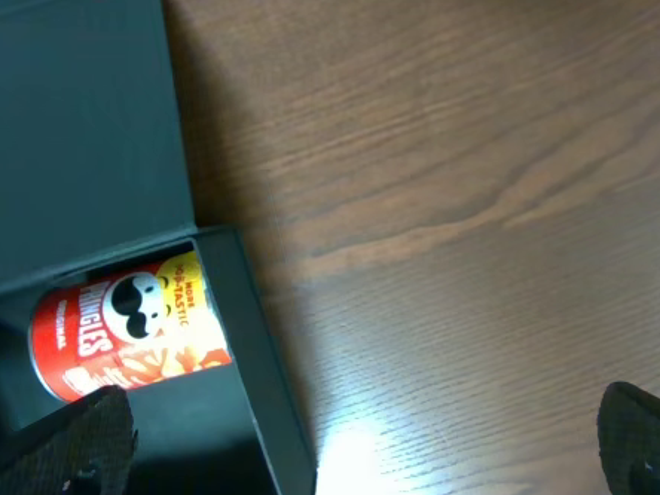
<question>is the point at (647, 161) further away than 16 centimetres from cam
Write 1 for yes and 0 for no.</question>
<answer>1</answer>
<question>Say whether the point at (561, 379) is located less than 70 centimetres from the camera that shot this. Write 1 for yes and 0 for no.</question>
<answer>1</answer>
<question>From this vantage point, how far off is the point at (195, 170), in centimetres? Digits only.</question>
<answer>31.5</answer>
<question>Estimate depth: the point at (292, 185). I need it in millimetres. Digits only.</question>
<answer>313</answer>
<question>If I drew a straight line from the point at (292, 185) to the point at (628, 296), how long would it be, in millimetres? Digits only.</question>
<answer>236</answer>
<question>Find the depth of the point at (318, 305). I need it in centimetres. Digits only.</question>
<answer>32.1</answer>
